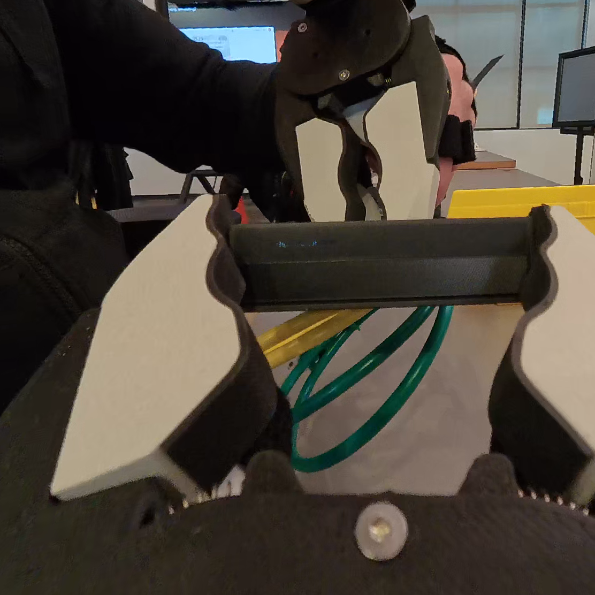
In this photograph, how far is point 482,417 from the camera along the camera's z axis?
0.299m

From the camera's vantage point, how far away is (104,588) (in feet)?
0.177

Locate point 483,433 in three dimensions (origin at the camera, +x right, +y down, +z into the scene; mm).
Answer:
(127, 89, 284)

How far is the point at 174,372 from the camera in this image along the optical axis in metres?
0.080

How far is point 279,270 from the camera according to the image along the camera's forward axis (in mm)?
119

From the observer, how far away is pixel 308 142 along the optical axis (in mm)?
208

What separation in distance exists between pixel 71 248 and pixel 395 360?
0.861 feet

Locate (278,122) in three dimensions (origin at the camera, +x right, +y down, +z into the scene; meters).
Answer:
(-0.008, -0.093, 0.221)

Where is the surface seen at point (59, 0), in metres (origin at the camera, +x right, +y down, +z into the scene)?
(-0.183, -0.237, 0.351)

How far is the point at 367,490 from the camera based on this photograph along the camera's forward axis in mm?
260

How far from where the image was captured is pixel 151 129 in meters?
0.431

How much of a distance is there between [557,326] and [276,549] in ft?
0.195

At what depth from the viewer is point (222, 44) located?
11.573 ft

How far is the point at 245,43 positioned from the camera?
3484 millimetres
